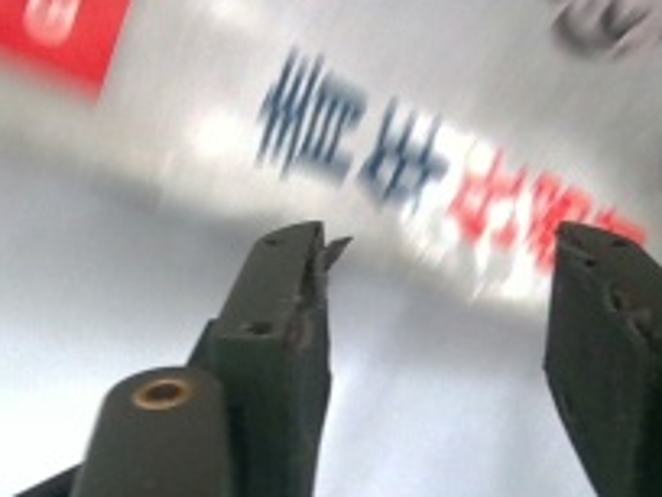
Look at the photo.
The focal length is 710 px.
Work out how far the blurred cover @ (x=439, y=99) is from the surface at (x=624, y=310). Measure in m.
0.057m.
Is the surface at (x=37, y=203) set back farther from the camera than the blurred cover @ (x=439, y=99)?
Yep.
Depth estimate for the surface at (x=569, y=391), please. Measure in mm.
97mm.
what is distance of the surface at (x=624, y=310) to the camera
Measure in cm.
8.2cm.
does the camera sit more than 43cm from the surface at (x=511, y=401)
Nope.
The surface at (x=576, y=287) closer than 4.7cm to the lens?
Nope.
